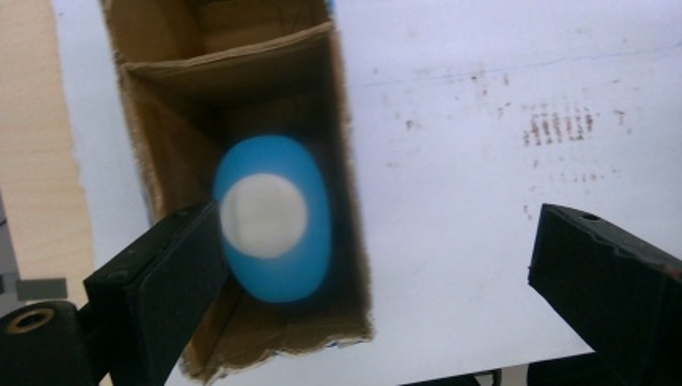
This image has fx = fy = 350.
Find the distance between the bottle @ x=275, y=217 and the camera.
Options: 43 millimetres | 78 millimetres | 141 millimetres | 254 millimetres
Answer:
141 millimetres
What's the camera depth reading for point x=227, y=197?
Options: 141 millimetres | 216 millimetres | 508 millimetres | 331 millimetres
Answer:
141 millimetres
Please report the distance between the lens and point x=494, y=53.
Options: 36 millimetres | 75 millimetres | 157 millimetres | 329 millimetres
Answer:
329 millimetres
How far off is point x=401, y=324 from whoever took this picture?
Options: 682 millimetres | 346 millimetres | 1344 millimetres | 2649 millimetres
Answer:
346 millimetres
